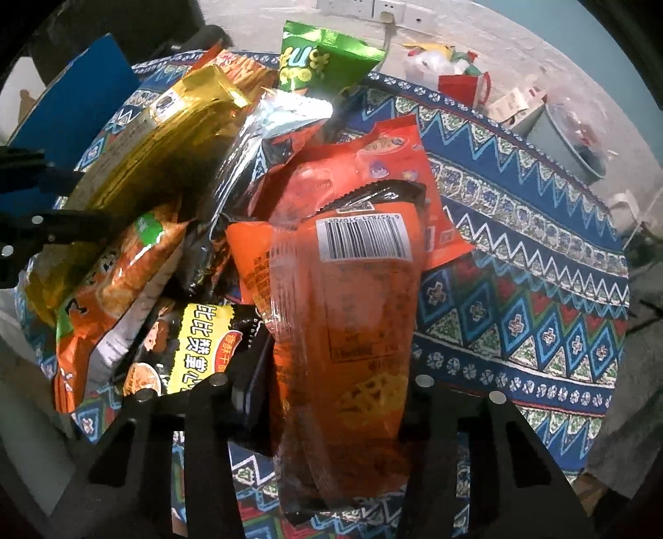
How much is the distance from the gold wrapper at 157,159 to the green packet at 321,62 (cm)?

11.6 cm

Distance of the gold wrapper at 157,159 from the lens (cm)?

10.5 cm

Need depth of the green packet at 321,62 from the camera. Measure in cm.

12.6 cm

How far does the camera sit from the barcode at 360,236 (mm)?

85 mm

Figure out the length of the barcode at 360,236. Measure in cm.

3.2 cm

